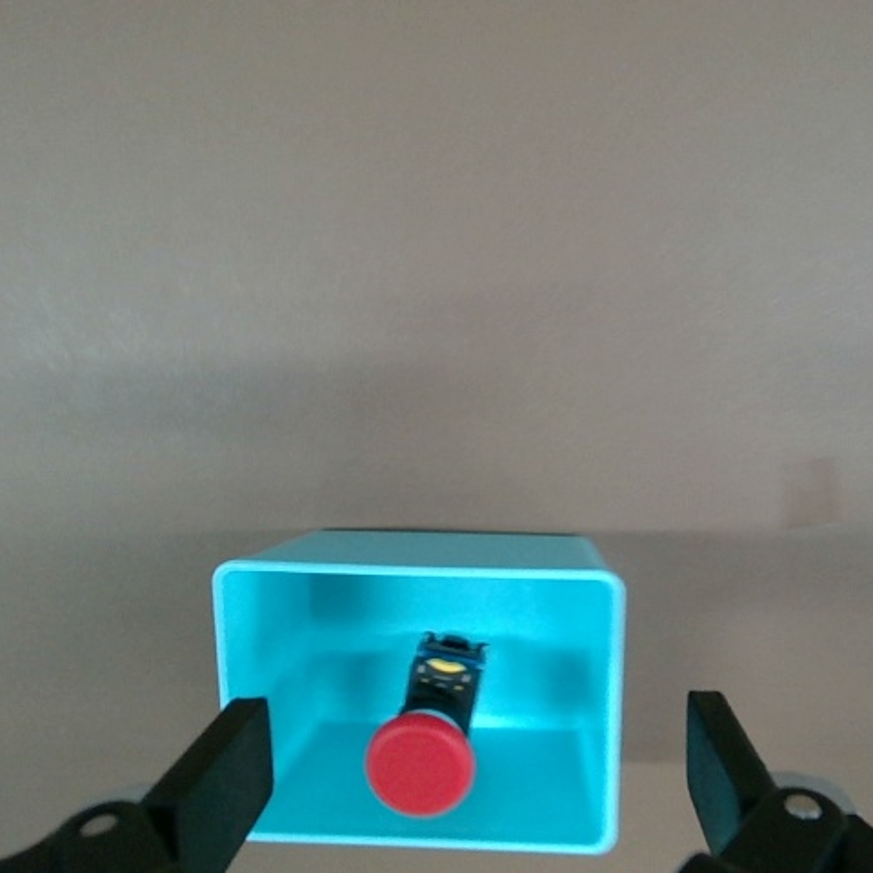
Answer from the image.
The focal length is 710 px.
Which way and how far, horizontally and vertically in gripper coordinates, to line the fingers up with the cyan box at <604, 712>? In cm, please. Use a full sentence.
To center the cyan box at <604, 712> on the tool axis, the gripper moves 3.8 centimeters to the right and 4.4 centimeters down.

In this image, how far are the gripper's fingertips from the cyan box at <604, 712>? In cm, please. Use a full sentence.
From the fingertips, the distance to the cyan box at <604, 712> comes to 10.7 centimeters.

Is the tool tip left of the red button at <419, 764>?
no

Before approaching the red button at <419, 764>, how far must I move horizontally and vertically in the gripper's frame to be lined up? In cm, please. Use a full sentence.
To center the red button at <419, 764> on the tool axis, the gripper moves 2.8 centimeters to the left and 5.6 centimeters down.

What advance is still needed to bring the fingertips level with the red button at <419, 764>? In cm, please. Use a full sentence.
The forward distance from the fingertips along the tool axis to the red button at <419, 764> is 7.6 centimeters.

